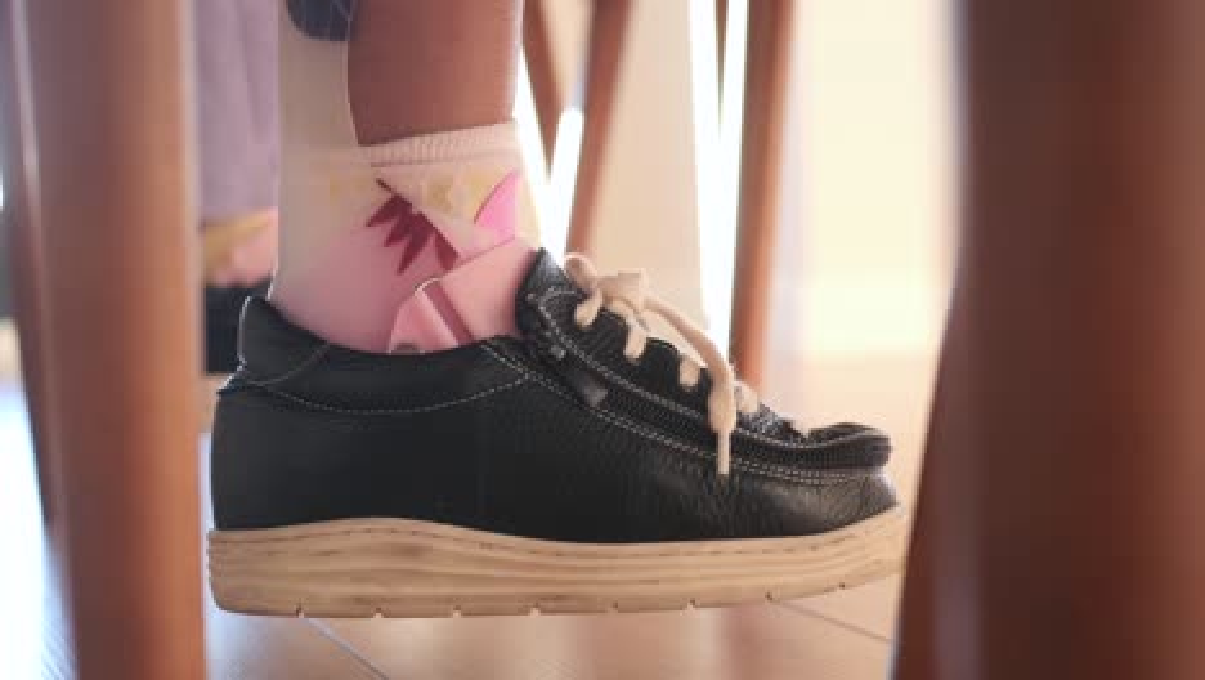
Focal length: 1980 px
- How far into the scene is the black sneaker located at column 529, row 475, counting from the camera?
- Approximately 54.4 centimeters.
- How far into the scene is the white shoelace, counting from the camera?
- Approximately 55.8 centimeters.
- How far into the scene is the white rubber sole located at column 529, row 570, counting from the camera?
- Approximately 54.2 centimeters.
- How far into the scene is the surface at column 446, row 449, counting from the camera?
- Approximately 54.2 centimeters.
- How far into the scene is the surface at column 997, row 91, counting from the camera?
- Approximately 32.1 centimeters.
